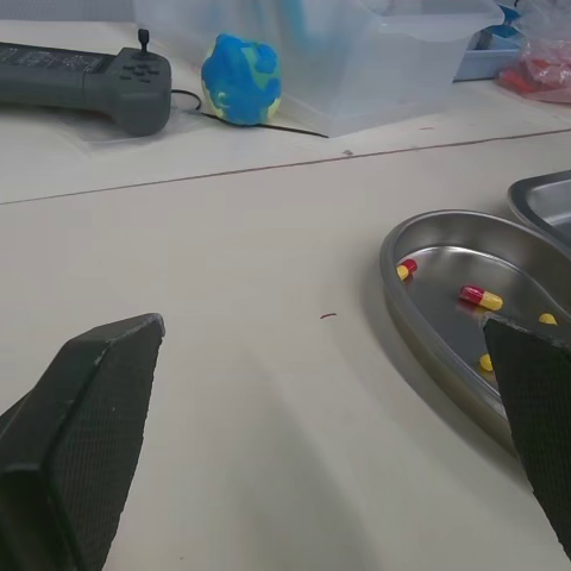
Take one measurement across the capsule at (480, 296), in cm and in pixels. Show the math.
Real span ≈ 2.0 cm
Edge pixels: (462, 290), (502, 305)
Apparent span = √((502 − 462)² + (305 − 290)²) = 43 px
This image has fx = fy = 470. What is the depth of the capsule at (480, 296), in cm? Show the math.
Depth = focal length × real span ÷ apparent span = 470 × 2.0 ÷ 43 = 21.9 cm
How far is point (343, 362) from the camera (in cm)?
18.7
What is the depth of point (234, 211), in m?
0.267
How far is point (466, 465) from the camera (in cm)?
15.7
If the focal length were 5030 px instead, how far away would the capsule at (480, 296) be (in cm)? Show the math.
Depth = focal length × real span ÷ apparent span = 5030 × 2.0 ÷ 43 = 234.0 cm
